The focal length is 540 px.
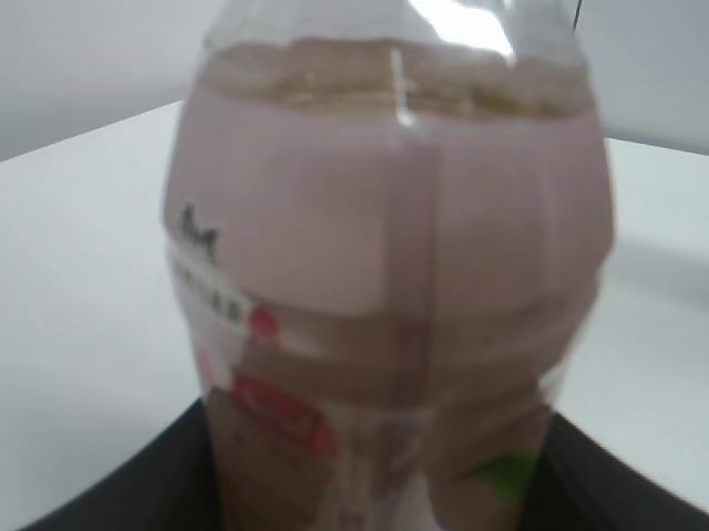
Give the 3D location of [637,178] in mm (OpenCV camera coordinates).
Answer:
(205, -53, 401)

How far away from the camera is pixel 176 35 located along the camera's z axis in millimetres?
523

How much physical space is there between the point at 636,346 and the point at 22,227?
356mm

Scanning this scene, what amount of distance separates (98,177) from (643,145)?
0.426 m

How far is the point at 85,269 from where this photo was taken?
0.308 meters

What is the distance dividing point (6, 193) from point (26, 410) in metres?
0.209

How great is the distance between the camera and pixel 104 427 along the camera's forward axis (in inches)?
8.73

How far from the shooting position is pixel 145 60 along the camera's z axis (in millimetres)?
515

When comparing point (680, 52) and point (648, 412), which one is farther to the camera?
point (680, 52)

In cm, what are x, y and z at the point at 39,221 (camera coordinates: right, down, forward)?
(-20.1, -1.8, 34.7)

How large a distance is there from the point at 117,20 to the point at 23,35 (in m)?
0.078

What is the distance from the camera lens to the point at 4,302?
11.16 inches

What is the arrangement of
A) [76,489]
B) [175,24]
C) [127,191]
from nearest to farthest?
[76,489], [127,191], [175,24]

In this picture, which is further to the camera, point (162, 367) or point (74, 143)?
point (74, 143)

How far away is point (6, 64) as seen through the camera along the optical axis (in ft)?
1.444

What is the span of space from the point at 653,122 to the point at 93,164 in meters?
0.444

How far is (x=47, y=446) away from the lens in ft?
0.703

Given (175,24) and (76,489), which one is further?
(175,24)

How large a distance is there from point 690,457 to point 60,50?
0.519 meters

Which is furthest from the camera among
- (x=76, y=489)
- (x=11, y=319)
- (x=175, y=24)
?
(x=175, y=24)

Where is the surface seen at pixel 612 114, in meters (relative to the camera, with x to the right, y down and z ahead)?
(0.216, -0.116, 0.467)

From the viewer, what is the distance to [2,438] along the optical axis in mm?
216

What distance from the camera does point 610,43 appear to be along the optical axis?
0.441 m
